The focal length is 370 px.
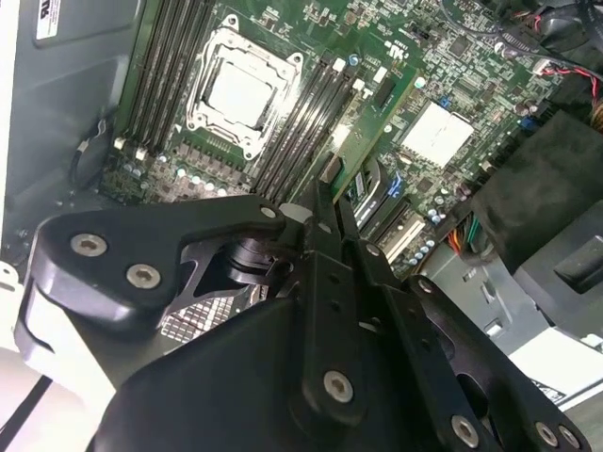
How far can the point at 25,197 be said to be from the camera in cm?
25.4

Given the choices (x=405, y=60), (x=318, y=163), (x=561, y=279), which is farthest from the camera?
(x=318, y=163)

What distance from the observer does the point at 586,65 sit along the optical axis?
0.27 meters

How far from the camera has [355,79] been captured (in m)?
0.29

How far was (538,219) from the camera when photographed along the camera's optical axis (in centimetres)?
24.6

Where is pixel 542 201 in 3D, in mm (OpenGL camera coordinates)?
(163, 14, -249)

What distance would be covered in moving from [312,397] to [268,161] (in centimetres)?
29.5

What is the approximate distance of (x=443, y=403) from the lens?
7.1 cm

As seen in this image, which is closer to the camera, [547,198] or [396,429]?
[396,429]

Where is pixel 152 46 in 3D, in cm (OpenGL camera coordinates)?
(-11.8, 14.0, -29.4)

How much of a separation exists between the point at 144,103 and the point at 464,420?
0.33m

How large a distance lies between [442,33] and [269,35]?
0.13 metres

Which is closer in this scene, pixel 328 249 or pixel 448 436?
pixel 448 436

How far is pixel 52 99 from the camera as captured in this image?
0.23 m

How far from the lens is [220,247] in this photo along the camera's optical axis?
0.10 meters

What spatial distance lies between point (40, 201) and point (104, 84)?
102mm

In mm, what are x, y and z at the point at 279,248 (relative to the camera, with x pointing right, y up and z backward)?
(-7, -8, -119)

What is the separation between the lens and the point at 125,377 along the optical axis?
0.218 ft

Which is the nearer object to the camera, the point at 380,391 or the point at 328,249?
the point at 380,391

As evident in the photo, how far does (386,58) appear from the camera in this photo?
288 millimetres

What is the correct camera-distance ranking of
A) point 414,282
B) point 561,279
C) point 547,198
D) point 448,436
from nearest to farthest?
point 448,436, point 414,282, point 561,279, point 547,198

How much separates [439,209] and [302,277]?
0.950 feet

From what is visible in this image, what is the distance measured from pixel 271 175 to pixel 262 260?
0.773ft
